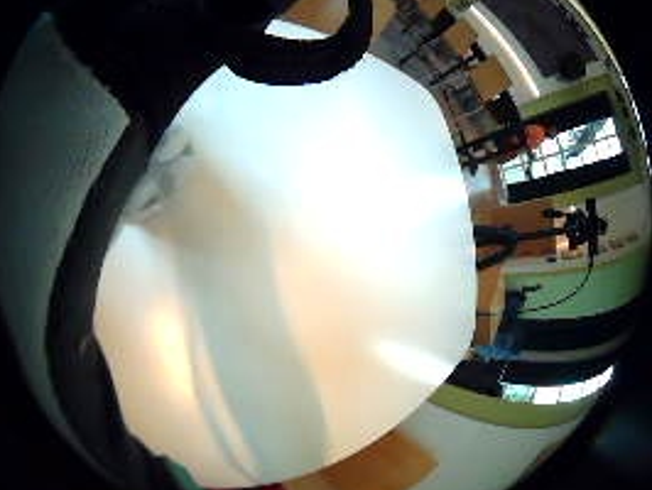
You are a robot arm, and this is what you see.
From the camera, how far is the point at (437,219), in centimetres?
Around 30.6 centimetres.
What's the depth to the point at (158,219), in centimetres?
It's 11.4 centimetres away.
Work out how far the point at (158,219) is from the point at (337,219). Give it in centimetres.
The distance is about 17.2 centimetres.
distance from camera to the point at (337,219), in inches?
The camera is 7.8 inches from the point at (337,219).
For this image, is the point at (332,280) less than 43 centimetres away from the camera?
yes
